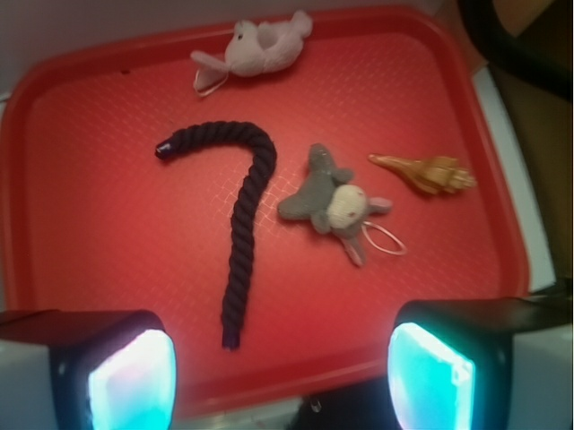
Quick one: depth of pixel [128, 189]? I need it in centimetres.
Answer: 23.3 centimetres
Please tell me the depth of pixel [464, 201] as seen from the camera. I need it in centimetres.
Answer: 24.5 centimetres
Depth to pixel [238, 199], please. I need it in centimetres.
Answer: 22.6 centimetres
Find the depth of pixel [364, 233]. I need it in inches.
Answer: 8.9 inches
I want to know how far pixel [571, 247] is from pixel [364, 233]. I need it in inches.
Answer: 7.8 inches
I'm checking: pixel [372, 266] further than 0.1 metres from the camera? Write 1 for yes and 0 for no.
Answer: 1
